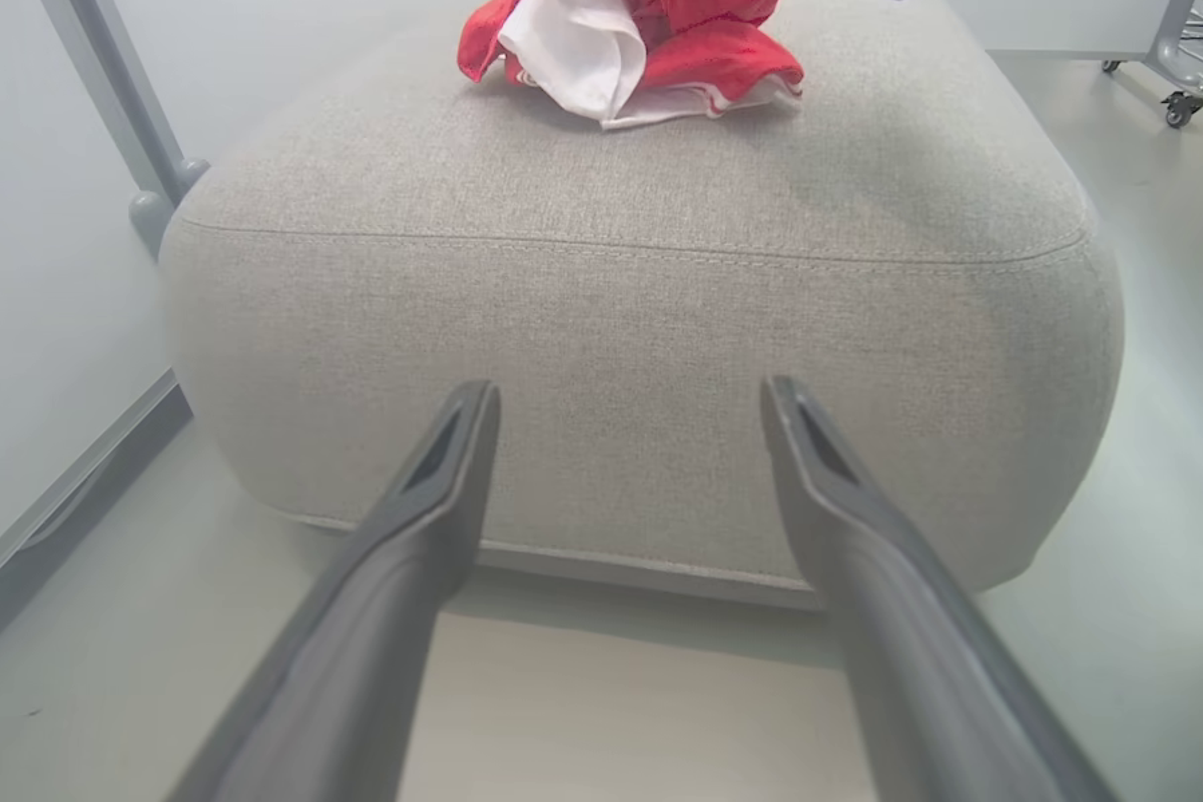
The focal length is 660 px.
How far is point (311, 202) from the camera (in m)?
0.353
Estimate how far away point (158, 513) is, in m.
0.626
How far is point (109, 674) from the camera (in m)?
0.500
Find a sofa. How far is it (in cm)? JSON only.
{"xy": [642, 347], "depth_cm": 32.0}
